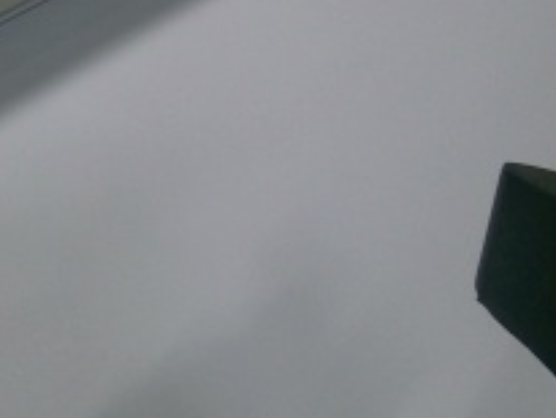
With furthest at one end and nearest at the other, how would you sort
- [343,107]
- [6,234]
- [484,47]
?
[484,47] > [343,107] > [6,234]

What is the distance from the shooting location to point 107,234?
175 mm

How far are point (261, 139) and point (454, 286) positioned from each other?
0.077 metres

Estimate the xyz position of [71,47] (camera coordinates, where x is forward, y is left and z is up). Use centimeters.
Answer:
(22.3, 8.2, 6.4)

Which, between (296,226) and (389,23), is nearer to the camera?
(296,226)

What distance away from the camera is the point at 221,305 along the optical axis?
0.167 metres

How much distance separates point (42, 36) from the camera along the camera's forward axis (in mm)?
224

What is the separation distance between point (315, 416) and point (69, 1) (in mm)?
192

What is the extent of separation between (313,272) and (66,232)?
0.247 ft

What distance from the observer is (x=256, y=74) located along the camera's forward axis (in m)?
0.227

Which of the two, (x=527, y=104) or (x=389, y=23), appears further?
(x=389, y=23)

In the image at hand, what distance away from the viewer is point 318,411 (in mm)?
154

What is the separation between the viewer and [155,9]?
243 mm

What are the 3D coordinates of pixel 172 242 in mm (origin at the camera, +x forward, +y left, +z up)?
(177, 32, -10)

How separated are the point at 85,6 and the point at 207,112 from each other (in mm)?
81

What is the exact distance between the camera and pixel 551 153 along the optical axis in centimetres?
22.3

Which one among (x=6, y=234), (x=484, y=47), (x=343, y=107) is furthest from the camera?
(x=484, y=47)

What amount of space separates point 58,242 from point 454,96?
15.4 centimetres

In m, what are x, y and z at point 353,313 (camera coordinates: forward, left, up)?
(0.172, -0.020, -0.029)

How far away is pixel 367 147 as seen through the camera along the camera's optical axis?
0.693 feet

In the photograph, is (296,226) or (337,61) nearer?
(296,226)

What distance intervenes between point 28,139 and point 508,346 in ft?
0.527

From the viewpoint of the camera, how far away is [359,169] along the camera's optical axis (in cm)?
20.5
